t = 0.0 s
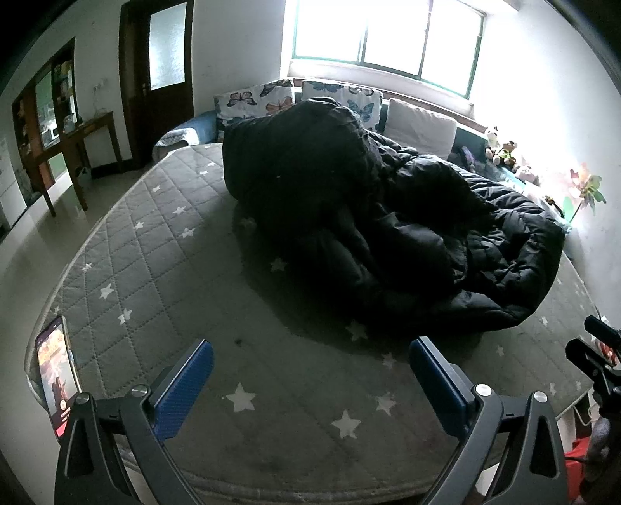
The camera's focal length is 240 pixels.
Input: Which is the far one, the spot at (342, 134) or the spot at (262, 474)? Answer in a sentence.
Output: In this photo, of the spot at (342, 134) and the spot at (262, 474), the more distant one is the spot at (342, 134).
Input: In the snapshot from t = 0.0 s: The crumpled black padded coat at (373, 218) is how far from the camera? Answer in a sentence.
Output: Looking through the camera, the crumpled black padded coat at (373, 218) is about 246 millimetres away.
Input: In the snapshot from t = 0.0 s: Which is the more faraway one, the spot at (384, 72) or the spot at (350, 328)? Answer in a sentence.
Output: Of the spot at (384, 72) and the spot at (350, 328), the more remote from the camera is the spot at (384, 72).
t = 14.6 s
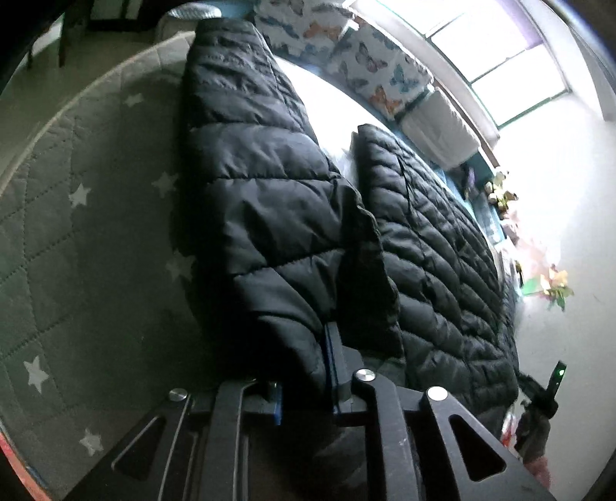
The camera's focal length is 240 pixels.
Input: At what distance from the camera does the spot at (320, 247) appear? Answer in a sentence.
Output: Measured from the camera, the spot at (320, 247) is 109 millimetres away.
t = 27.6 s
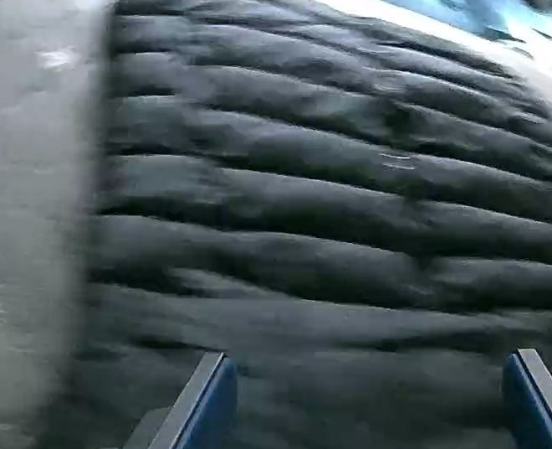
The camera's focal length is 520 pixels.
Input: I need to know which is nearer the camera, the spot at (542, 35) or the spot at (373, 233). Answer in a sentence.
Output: Checking the spot at (542, 35) against the spot at (373, 233), the one with less depth is the spot at (373, 233).
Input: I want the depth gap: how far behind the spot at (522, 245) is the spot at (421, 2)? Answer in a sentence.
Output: The depth offset of the spot at (421, 2) relative to the spot at (522, 245) is 871 millimetres.
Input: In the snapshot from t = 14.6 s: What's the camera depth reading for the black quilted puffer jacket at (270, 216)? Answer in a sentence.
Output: Measured from the camera, the black quilted puffer jacket at (270, 216) is 94 millimetres away.
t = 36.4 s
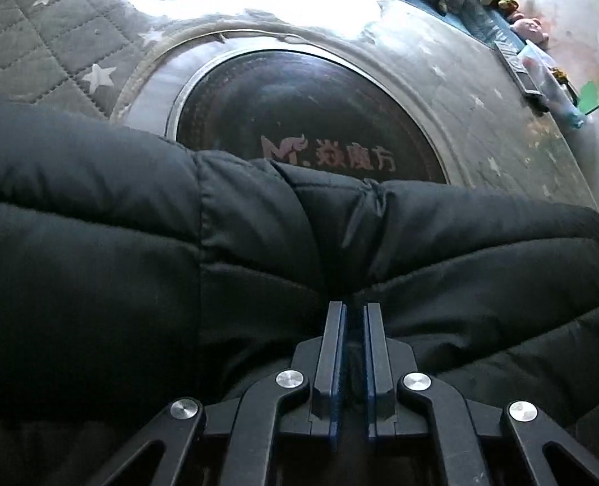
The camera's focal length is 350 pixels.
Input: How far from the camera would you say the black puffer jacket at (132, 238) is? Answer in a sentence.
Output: The depth of the black puffer jacket at (132, 238) is 97 millimetres.
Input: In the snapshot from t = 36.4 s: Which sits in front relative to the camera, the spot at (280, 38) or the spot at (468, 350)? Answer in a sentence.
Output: Comparing the spot at (280, 38) with the spot at (468, 350), the nearer to the camera is the spot at (468, 350).
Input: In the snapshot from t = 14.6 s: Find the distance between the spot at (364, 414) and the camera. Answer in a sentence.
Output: The camera is separated from the spot at (364, 414) by 63 millimetres.
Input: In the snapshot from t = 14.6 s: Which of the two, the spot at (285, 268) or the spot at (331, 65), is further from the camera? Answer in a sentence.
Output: Between the spot at (331, 65) and the spot at (285, 268), the one that lies farther from the camera is the spot at (331, 65).
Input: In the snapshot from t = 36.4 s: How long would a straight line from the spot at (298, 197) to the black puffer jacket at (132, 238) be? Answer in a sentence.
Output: A string stretched from the spot at (298, 197) to the black puffer jacket at (132, 238) would measure 65 millimetres.
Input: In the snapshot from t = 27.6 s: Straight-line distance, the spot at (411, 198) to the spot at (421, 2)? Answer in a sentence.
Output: The 3D distance between the spot at (411, 198) and the spot at (421, 2) comes to 1075 millimetres.
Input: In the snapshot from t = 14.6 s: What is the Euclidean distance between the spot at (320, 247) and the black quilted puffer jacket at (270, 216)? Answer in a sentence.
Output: The estimated distance from the black quilted puffer jacket at (270, 216) to the spot at (320, 247) is 28 millimetres.
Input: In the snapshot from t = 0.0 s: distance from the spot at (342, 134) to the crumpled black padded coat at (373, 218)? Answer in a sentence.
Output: The 3D distance between the spot at (342, 134) and the crumpled black padded coat at (373, 218) comes to 93 millimetres.
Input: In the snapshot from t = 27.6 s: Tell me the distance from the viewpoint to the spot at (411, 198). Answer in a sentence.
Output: The depth at the spot at (411, 198) is 304 millimetres.
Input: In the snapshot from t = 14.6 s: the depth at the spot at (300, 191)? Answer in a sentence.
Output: Looking through the camera, the spot at (300, 191) is about 107 millimetres away.
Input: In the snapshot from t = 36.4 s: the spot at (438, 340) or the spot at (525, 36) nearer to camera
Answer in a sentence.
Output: Of the spot at (438, 340) and the spot at (525, 36), nearest the camera position is the spot at (438, 340).
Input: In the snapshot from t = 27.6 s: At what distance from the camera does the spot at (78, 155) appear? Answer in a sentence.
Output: The camera is separated from the spot at (78, 155) by 286 millimetres.
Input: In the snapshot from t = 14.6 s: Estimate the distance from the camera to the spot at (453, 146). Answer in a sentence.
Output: Relative to the camera, the spot at (453, 146) sits at a depth of 1276 millimetres.
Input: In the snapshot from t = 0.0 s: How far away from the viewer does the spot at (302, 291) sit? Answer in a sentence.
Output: The depth of the spot at (302, 291) is 278 millimetres.
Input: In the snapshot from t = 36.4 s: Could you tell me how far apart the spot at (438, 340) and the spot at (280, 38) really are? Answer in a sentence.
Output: From the spot at (438, 340) to the spot at (280, 38) it is 276 millimetres.
